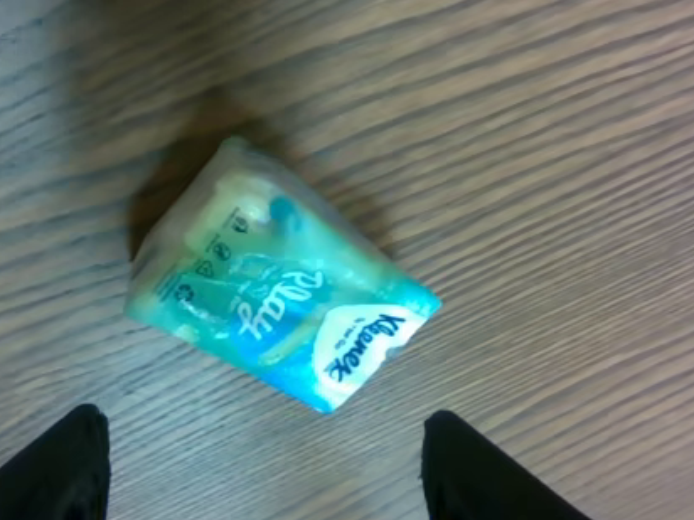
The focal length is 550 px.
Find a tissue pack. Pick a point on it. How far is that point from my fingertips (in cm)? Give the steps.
Where the fingertips would meet: pixel (278, 437), depth ~ 9.5 cm
Tissue pack: pixel (270, 300), depth ~ 14.4 cm
Ahead = object depth - fingertip depth = 14.4 - 9.5 = 4.9 cm
Right of the fingertips ~ -0.2 cm
Down from the fingertips ~ -1.8 cm
Distance = sqrt(ahead**2 + right**2 + down**2) = sqrt(4.9**2 + (-0.2)**2 + (-1.8)**2) = 5.2 cm
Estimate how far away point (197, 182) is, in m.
0.144
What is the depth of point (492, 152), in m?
0.172
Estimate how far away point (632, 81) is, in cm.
17.3
